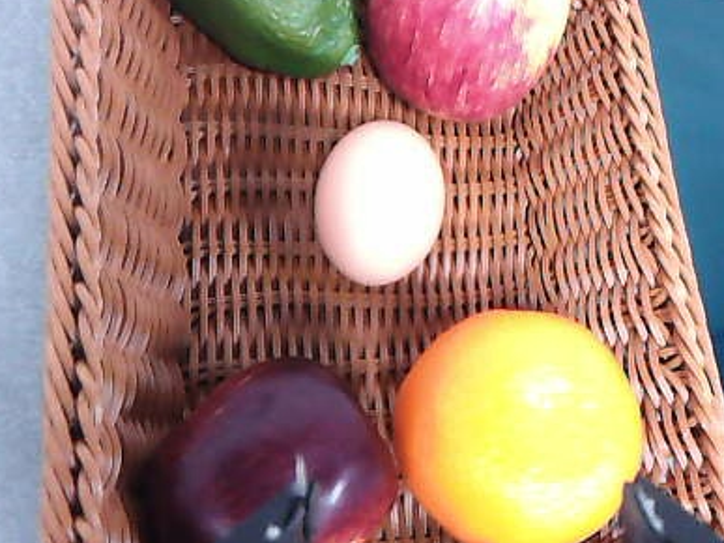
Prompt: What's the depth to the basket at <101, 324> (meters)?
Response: 0.226

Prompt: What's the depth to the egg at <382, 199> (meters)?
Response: 0.276

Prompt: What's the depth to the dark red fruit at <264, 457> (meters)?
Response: 0.219

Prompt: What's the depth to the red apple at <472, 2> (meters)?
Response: 0.277

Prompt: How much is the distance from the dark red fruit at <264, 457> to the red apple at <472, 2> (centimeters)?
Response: 15.9

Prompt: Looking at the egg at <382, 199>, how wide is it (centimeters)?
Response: 4.3

